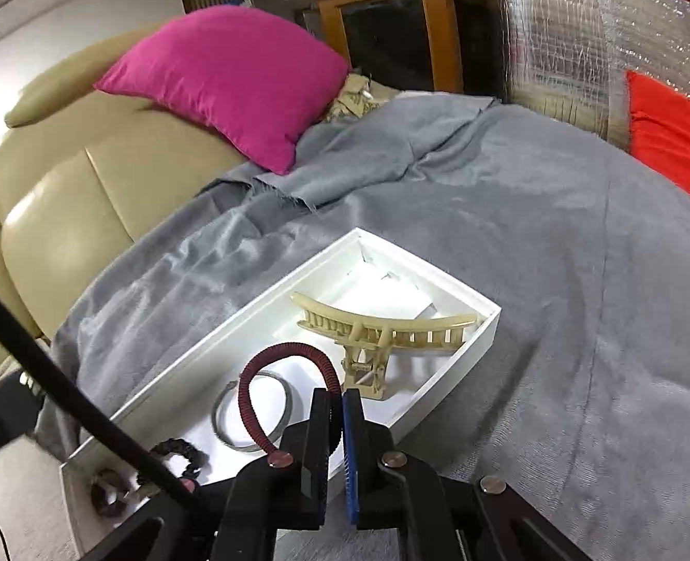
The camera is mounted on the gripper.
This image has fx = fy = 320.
Out of the magenta cushion seen at (233, 78) and the white tray seen at (461, 369), closest to the camera is the white tray.
Measured in 3D, the distance from the magenta cushion seen at (233, 78) to the white tray seen at (461, 369) is 0.487 m.
The camera is separated from the grey blanket seen at (559, 286) by 0.239 m.
For the point at (261, 452) versus the point at (149, 238), closer to the camera is the point at (261, 452).
The direct distance between the grey blanket seen at (559, 286) and the point at (555, 530) works out to 0.249 m.
The distance separating the point at (533, 155) and the point at (149, 238) is roughly 0.595 m.
